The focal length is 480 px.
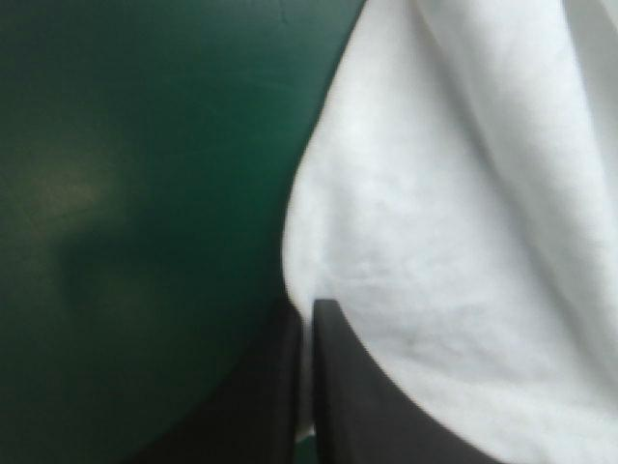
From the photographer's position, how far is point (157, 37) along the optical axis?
9.6cm

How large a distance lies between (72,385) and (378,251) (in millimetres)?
83

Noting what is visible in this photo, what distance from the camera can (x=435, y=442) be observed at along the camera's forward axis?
0.062 metres

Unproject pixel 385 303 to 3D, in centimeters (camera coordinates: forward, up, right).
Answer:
(12.2, -2.4, 2.1)

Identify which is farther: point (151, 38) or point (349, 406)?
point (151, 38)

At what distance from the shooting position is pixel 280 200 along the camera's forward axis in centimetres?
10.9

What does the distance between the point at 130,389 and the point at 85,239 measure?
0.136ft

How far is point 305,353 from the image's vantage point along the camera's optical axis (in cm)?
11.4

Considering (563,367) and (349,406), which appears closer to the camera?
(349,406)

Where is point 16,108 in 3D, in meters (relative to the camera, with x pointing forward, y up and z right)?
(0.097, 0.020, -0.058)

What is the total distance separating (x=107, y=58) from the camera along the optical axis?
96 mm

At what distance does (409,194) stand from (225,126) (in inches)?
1.88

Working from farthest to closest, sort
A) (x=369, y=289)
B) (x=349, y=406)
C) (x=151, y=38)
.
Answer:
(x=369, y=289) → (x=151, y=38) → (x=349, y=406)

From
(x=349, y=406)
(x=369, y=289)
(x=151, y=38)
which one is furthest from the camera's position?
(x=369, y=289)

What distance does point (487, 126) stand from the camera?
0.114 m

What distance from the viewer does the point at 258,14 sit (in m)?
0.096

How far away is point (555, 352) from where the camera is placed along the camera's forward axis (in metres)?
0.137

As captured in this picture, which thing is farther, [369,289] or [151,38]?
[369,289]

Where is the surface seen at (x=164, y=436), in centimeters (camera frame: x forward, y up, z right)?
(6.4, -3.0, -1.9)

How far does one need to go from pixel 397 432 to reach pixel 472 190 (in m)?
0.072

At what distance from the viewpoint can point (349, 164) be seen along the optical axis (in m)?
0.111

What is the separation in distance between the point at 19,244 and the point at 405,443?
9.1 cm

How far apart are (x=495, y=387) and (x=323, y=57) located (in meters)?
0.104
